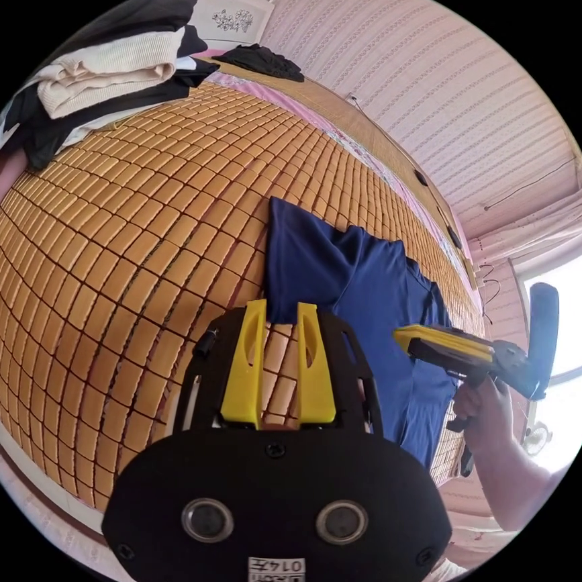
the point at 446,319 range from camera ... 47.0 centimeters
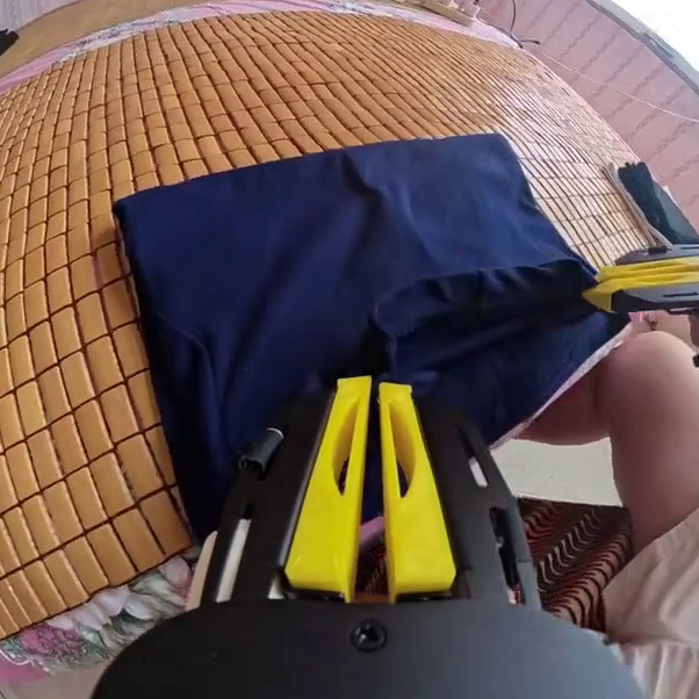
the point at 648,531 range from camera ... 25.6 centimeters
